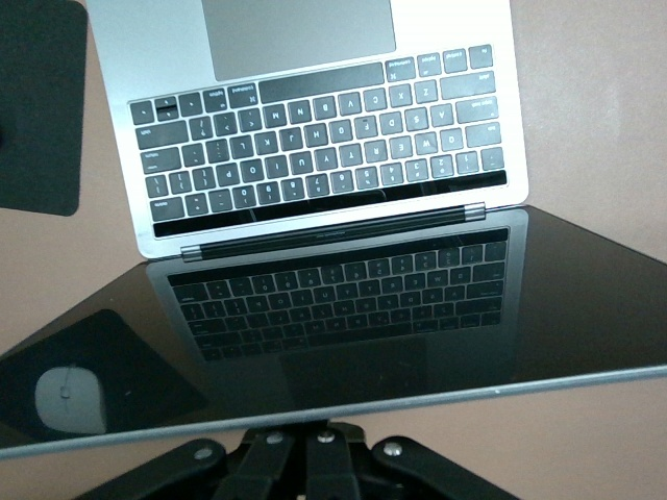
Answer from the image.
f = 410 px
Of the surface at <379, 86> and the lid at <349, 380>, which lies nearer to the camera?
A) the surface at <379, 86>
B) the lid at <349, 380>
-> B)
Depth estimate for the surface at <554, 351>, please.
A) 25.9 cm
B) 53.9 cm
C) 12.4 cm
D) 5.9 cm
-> C)
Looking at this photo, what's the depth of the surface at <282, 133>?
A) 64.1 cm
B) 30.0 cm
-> B)
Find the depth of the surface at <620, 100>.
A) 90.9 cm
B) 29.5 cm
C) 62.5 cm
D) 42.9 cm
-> B)
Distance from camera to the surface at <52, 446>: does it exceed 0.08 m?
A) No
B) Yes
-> B)
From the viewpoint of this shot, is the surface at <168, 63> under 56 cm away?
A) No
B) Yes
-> B)
